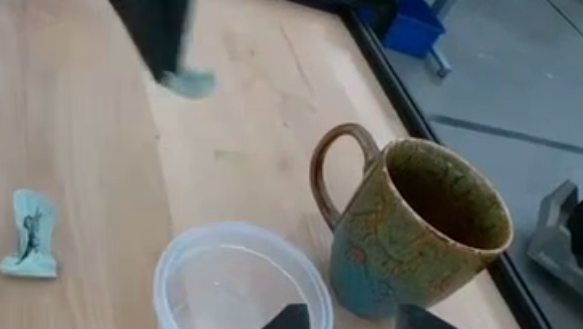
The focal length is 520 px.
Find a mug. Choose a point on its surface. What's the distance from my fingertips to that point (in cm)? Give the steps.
Where the fingertips would meet: pixel (352, 325), depth ≈ 10.9 cm
Mug: pixel (430, 249), depth ≈ 30.5 cm
Ahead = object depth - fingertip depth = 30.5 - 10.9 = 19.6 cm
Right of the fingertips ≈ 6.5 cm
Down from the fingertips ≈ -1.1 cm
Total distance = sqrt(ahead^2 + right^2 + down^2) = sqrt(19.6^2 + 6.5^2 + (-1.1)^2) = 20.7 cm
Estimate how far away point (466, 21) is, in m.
3.941
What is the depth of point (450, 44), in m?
3.466
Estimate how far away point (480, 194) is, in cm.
36.4
